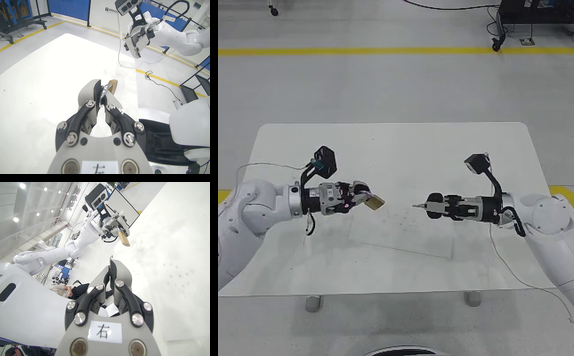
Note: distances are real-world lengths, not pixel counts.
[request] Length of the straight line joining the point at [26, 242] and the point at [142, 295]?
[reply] Approximately 5.59m.
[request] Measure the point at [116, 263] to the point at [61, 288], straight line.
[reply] Approximately 1.52m.
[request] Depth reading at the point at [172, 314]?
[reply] Approximately 0.19m.
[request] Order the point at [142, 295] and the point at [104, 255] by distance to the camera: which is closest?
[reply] The point at [142, 295].
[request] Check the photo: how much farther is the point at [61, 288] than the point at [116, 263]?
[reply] Approximately 1.22m.
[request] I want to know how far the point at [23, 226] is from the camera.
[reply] Approximately 3.28m.
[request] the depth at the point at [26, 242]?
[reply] Approximately 3.72m.
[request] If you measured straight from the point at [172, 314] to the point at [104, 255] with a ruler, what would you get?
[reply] Approximately 2.80m.
